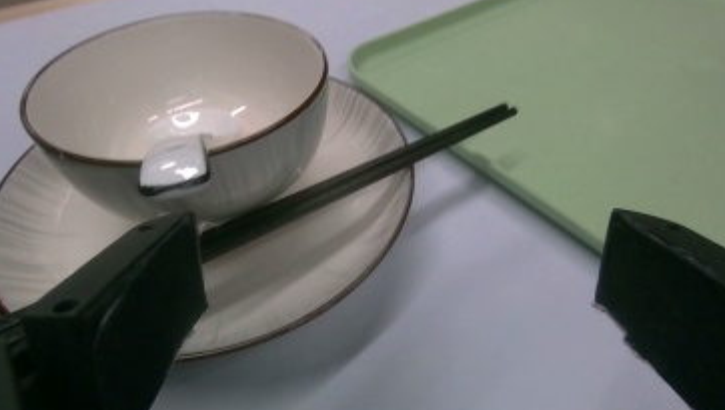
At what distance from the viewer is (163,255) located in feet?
0.246

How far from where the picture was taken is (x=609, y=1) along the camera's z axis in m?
0.396

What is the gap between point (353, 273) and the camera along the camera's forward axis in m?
0.170

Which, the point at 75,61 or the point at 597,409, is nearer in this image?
the point at 597,409

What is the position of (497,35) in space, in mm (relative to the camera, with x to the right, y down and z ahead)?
(107, -136, 345)

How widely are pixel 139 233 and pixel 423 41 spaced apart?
11.80 inches

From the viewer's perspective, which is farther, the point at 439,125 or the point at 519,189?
the point at 439,125

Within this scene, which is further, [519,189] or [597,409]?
[519,189]

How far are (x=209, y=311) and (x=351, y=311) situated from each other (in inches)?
2.27

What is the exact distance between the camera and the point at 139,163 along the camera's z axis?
13.1 centimetres

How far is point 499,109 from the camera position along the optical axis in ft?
0.712

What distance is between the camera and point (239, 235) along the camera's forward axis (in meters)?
0.163

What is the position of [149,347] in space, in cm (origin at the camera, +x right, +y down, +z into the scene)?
(-3.5, 2.3, 7.0)

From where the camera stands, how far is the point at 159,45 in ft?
0.676

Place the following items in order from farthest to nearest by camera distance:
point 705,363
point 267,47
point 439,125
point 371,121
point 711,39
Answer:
1. point 711,39
2. point 439,125
3. point 371,121
4. point 267,47
5. point 705,363

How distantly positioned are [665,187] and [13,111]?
39.4cm

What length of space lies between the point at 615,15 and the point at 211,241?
1.285ft

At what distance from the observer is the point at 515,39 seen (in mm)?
341

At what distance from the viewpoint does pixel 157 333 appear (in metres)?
0.072

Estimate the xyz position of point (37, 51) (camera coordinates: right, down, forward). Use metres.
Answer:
(-0.251, -0.119, 0.326)

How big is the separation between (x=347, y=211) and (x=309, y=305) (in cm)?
5.7

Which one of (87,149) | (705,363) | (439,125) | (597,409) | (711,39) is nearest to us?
(705,363)

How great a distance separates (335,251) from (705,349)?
14.0cm
